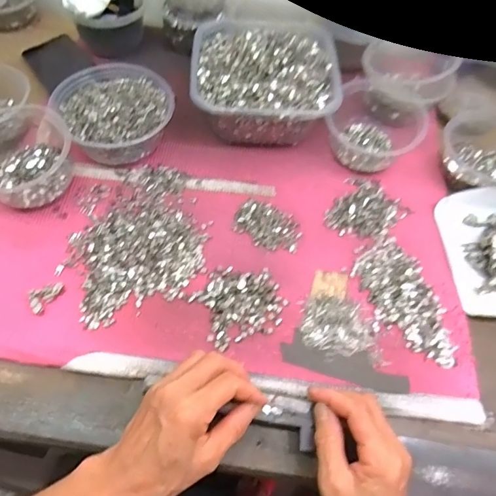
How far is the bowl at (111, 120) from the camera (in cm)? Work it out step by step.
Edge pixels: (47, 105), (175, 105)
True span ~ 15.5 cm
Apparent span = 175 - 47 = 128 px
Focal length ~ 420 px
Distance from the camera = focal length * true span / apparent span = 420 * 15.5 / 128 = 50.9 cm
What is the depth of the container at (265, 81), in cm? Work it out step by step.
Edge pixels: (189, 81), (341, 81)
True span ~ 19.6 cm
Apparent span = 341 - 189 = 152 px
Distance from the camera = focal length * true span / apparent span = 420 * 19.6 / 152 = 54.2 cm
